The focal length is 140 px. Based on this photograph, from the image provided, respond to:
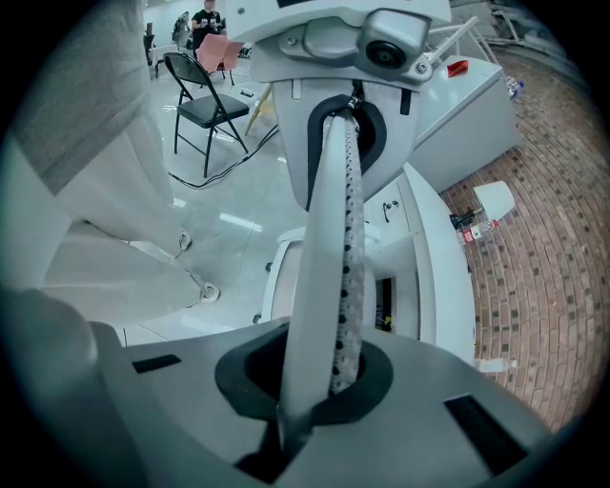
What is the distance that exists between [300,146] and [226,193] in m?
1.036

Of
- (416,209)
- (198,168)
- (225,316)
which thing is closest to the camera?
(416,209)

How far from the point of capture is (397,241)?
1.746 ft

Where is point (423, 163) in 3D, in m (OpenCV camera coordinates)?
(0.761, -0.533, 0.719)

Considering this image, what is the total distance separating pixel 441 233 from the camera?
0.450 m

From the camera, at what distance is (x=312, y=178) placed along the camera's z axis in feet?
0.332

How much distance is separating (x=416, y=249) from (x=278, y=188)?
1014 millimetres

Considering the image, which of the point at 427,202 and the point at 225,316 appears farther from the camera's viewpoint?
the point at 225,316

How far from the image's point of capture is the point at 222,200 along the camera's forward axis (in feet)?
2.881

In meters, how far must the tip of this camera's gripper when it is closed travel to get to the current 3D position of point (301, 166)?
0.110

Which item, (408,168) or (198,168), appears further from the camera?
(198,168)

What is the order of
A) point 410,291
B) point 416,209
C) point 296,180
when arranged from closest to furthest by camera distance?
point 296,180, point 416,209, point 410,291

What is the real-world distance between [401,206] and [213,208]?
1.073 metres

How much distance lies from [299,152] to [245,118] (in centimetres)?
190.5

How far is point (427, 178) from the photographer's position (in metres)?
0.809

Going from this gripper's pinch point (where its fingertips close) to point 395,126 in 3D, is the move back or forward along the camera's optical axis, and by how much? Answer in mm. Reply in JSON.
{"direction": "back", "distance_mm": 44}

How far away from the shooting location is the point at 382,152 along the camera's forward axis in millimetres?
76

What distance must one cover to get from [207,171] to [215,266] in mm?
734

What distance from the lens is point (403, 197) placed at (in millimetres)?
545

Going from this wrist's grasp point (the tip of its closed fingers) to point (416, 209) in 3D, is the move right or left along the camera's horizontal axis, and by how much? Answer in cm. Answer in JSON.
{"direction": "right", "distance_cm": 43.1}

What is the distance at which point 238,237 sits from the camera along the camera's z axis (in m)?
0.852

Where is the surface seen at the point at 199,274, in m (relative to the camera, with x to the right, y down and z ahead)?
(-0.610, 0.173, 0.692)

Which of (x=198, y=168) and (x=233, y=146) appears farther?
(x=233, y=146)

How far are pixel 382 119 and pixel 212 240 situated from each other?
948mm

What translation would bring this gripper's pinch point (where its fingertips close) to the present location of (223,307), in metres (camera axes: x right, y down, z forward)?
(-0.462, 0.298, 0.591)

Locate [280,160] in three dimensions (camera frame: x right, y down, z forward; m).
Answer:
(-0.251, -0.777, 1.211)

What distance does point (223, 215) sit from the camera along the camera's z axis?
851 mm
